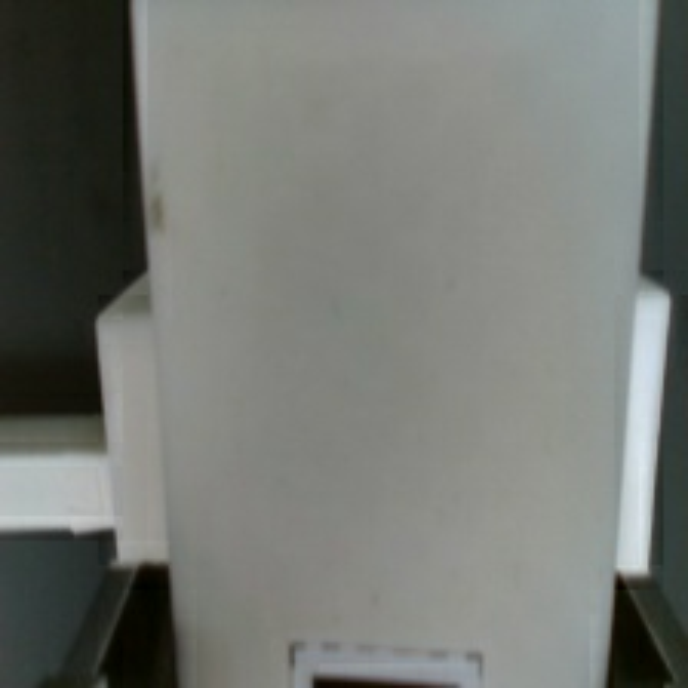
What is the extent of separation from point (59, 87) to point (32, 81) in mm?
13

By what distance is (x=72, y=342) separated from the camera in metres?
0.244

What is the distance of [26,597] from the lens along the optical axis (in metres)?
0.260

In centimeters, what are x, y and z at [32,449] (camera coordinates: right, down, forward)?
(-14.0, 2.8, 21.6)

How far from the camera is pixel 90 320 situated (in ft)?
0.796

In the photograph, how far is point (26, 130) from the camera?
0.755ft

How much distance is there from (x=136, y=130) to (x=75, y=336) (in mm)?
67

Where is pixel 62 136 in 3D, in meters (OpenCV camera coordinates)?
(-0.135, -0.054, 0.230)

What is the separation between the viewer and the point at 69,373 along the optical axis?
246 mm

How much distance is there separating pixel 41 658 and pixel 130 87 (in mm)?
181

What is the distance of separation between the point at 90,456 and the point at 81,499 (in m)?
0.012

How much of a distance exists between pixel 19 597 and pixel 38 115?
14.4 centimetres

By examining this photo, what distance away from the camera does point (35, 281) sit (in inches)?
9.45

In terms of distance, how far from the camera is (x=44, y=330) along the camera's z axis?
0.799 ft

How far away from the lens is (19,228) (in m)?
0.237

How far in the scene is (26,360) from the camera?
0.806 feet

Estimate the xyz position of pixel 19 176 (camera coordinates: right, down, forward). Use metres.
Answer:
(-0.158, -0.044, 0.233)

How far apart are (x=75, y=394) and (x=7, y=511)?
0.146 ft
